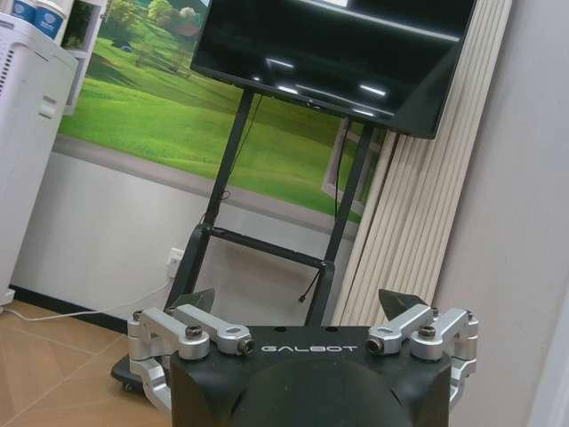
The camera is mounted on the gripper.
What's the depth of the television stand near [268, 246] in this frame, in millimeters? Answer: 1307 mm
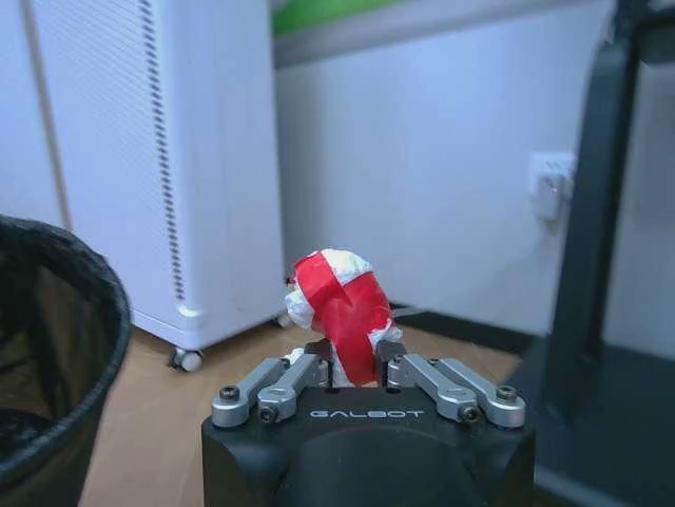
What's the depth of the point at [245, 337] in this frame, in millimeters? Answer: 1050 mm
